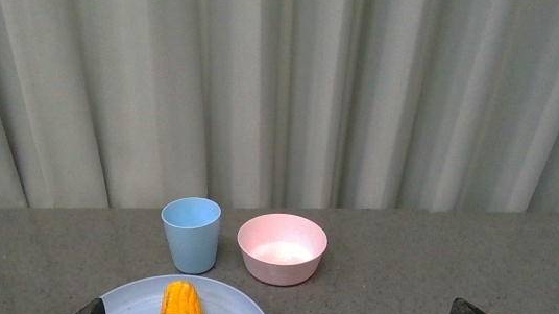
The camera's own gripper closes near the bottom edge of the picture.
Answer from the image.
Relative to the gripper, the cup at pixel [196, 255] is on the left.
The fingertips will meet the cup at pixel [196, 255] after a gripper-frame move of 5.9 cm left, 24.5 cm down and 36.7 cm forward.
